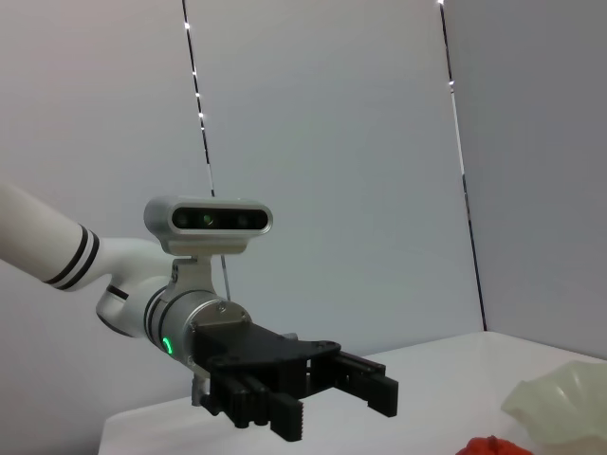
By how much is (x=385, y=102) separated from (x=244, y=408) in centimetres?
71.3

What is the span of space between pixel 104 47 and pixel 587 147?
654mm

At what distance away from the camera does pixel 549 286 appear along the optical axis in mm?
795

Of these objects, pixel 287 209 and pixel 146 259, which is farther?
pixel 287 209

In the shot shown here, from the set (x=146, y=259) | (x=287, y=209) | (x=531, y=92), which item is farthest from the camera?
(x=287, y=209)

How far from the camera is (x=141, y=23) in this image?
83.3cm

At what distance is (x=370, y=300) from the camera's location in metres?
0.914

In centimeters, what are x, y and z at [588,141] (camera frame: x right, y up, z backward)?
(33.2, 10.4, -69.1)

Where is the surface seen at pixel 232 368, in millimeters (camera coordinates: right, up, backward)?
(-41, -75, -308)

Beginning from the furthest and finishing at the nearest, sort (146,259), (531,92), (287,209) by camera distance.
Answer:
(287,209)
(531,92)
(146,259)

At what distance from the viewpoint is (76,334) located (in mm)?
797

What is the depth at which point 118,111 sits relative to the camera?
823 mm

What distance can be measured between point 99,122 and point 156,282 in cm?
41.5

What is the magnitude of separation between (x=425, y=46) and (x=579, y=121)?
31.9 centimetres

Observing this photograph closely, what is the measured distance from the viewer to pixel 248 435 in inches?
24.76

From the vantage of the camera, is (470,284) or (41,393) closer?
(41,393)

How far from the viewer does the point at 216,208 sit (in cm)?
40.6

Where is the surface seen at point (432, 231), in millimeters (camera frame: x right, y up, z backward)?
(201, -5, -939)

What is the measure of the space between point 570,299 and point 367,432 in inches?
13.71

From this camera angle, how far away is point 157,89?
0.836m

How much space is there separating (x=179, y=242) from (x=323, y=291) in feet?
1.678

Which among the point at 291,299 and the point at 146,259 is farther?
the point at 291,299

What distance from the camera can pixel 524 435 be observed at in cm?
53.3
